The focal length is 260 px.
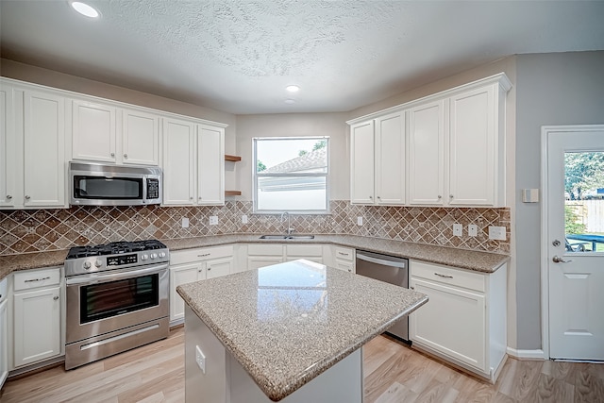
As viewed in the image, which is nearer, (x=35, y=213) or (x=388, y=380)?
(x=388, y=380)

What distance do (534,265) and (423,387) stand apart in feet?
4.76

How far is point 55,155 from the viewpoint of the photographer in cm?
232

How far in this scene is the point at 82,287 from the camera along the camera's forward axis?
218 cm

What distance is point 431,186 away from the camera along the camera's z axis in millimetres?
2570

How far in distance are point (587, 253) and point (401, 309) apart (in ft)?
7.48

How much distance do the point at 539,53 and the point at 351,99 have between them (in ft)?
5.88

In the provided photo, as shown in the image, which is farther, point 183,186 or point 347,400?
point 183,186

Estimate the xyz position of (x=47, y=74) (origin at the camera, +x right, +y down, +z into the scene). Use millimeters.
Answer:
(-2487, -1246, 2504)

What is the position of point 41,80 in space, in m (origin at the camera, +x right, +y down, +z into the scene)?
(-2.52, -1.17, 2.48)

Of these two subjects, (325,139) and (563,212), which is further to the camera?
(325,139)

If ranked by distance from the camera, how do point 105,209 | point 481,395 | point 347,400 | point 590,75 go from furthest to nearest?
1. point 105,209
2. point 590,75
3. point 481,395
4. point 347,400

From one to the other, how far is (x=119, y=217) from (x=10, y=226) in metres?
0.82

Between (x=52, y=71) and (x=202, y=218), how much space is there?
83.7 inches

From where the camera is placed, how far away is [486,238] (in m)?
2.46

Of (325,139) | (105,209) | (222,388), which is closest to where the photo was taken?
(222,388)

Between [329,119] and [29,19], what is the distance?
10.1 ft

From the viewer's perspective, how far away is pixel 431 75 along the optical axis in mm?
2658

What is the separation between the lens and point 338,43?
2.12 metres

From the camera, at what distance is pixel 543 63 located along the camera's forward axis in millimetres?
2273

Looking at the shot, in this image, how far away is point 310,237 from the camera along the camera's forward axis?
11.7ft

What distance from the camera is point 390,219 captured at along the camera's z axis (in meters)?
3.26

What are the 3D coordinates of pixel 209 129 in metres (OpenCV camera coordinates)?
(-1.20, -0.92, 3.30)
